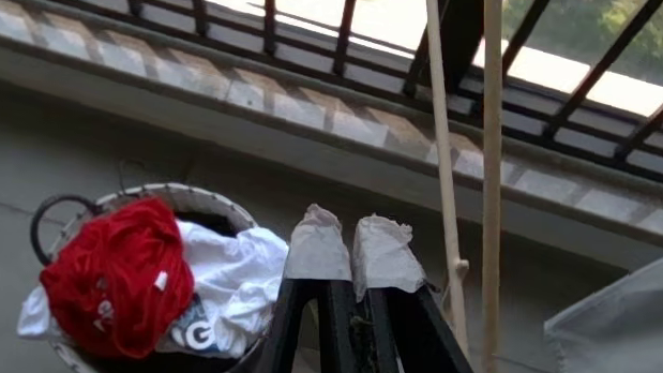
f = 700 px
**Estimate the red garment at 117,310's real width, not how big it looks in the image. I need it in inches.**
9.4 inches

